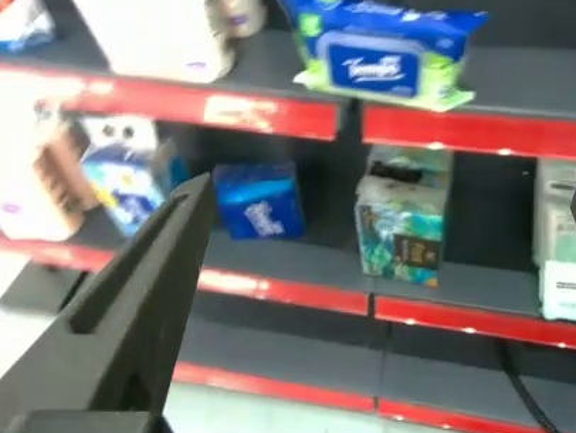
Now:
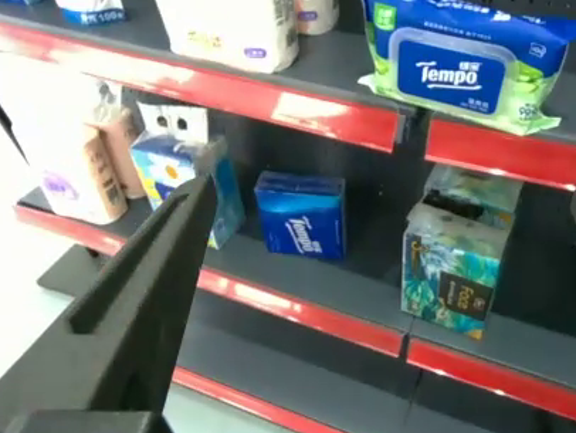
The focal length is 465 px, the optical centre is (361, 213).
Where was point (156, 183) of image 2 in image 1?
[113, 192]
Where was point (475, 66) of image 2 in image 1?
[394, 59]
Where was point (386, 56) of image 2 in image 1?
[316, 58]
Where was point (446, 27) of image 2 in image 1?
[364, 30]
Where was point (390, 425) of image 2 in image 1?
[370, 376]
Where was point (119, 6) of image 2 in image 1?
[47, 30]
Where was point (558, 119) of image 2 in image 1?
[472, 93]
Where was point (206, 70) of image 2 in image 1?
[151, 85]
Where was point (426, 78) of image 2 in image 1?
[353, 74]
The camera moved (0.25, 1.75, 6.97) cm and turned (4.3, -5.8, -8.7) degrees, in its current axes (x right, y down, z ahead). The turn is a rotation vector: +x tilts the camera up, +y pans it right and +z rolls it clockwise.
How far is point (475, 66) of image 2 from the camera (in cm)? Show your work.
Match in image 1: (394, 59)
Lens distortion: small
Without the rotation = (394, 59) rotated by (-4.3, 5.8, 8.7) degrees = (461, 105)
Parallax in y = 105 − 66 = 39 px
Pixels from centre = 105 − 213 = -108 px
Depth = (focal length × move down − pixels from centre × move ahead) / parallax = (465 × 1.75 − (-108) × 6.97) / 39 = (813.75 − (-752.76)) / 39 = 1566.51 / 39 = 40.2 cm
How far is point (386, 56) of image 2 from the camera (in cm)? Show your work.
Match in image 1: (316, 58)
Lens distortion: small
Without the rotation = (316, 58) rotated by (-4.3, 5.8, 8.7) degrees = (384, 95)
Parallax in y = 95 − 56 = 39 px
Pixels from centre = 95 − 213 = -118 px
Depth = (focal length × move down − pixels from centre × move ahead) / parallax = (465 × 1.75 − (-118) × 6.97) / 39 = (813.75 − (-822.46)) / 39 = 1636.21 / 39 = 42.0 cm
